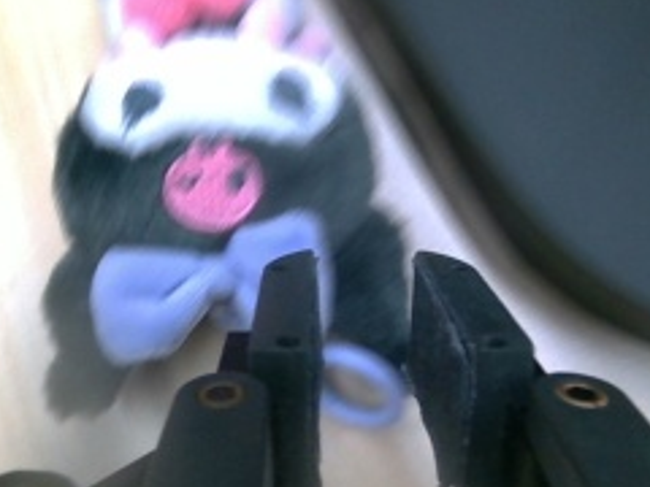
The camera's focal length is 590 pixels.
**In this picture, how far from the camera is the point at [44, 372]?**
16.2 centimetres

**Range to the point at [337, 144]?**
13.4 centimetres

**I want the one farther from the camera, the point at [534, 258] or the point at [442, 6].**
the point at [442, 6]

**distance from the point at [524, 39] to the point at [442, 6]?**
2.5 centimetres

